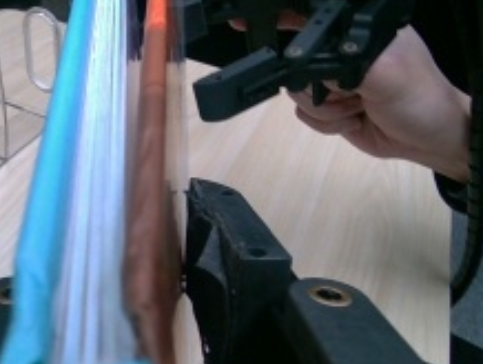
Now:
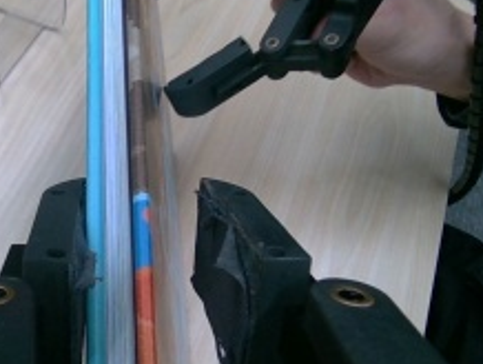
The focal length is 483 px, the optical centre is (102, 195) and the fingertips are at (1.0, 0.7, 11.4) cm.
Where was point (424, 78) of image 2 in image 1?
[425, 147]
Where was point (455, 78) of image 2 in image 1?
[454, 149]
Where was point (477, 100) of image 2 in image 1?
[476, 171]
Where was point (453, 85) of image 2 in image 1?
[452, 157]
